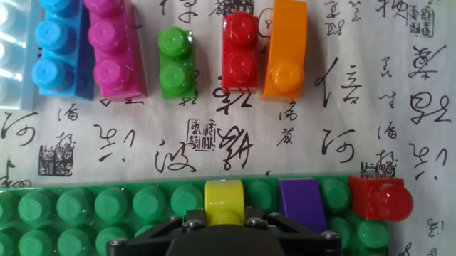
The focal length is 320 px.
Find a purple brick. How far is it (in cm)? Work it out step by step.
Position in the image: (300, 199)
Edge pixels: (279, 206), (322, 205)
Size in pixels = sqrt((322 - 279)**2 + (206 - 205)**2) = 43 px
True size ~ 3.4 cm
Distance = focal length * true size / size in pixels = 320 * 3.4 / 43 = 25.3 cm
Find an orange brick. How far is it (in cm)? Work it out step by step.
Position in the image: (283, 80)
Edge pixels: (269, 48), (304, 54)
Size in pixels = sqrt((304 - 269)**2 + (54 - 48)**2) = 36 px
True size ~ 3.1 cm
Distance = focal length * true size / size in pixels = 320 * 3.1 / 36 = 27.6 cm
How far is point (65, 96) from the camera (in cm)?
27.4
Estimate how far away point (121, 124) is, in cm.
30.4
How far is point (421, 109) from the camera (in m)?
0.32
